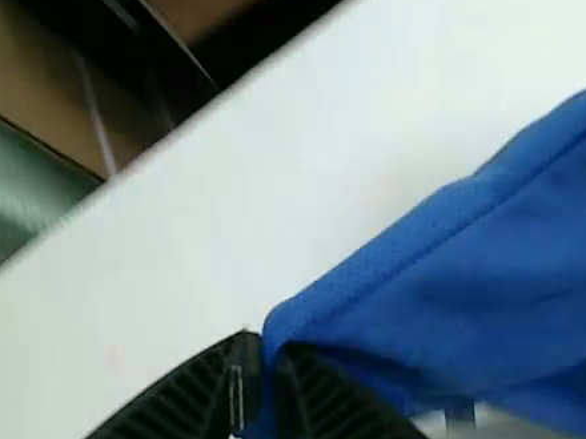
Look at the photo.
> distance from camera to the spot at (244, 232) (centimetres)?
Roughly 48.2 cm.
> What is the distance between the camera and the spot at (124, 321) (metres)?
Roughly 0.496 m.
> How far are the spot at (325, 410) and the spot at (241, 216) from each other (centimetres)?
Roughly 39.0 cm.
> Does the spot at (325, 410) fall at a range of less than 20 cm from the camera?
Yes.
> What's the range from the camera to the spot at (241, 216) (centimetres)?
Roughly 49.0 cm.
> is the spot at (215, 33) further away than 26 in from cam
Yes.
